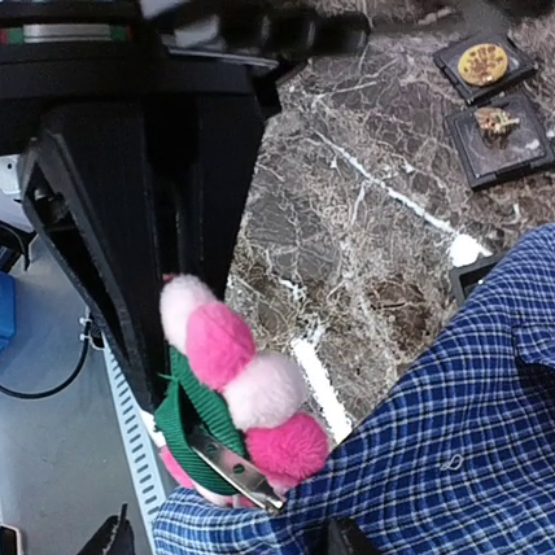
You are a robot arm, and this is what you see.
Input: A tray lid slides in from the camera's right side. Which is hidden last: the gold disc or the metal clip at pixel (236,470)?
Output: The metal clip
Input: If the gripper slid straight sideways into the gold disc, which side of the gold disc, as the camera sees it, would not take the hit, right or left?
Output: Right
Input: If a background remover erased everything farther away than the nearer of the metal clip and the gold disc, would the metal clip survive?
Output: Yes
